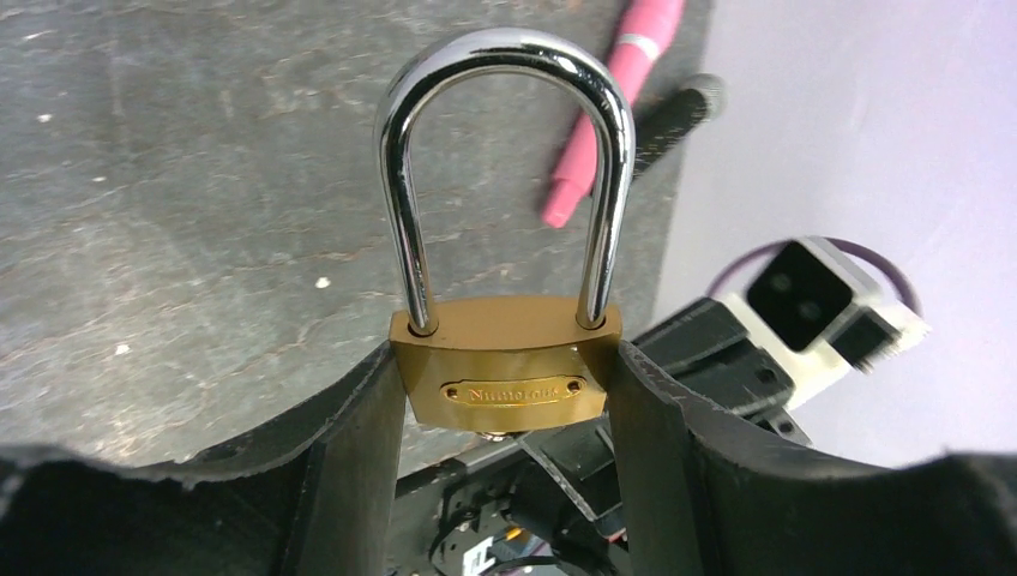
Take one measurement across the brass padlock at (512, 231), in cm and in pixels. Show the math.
Actual size ≈ 4.5 cm
Endpoints: (393, 231), (619, 231)
Apparent size = 619 - 393 = 226 px
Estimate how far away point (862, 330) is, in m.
0.224
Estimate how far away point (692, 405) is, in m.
0.098
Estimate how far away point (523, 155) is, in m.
0.402
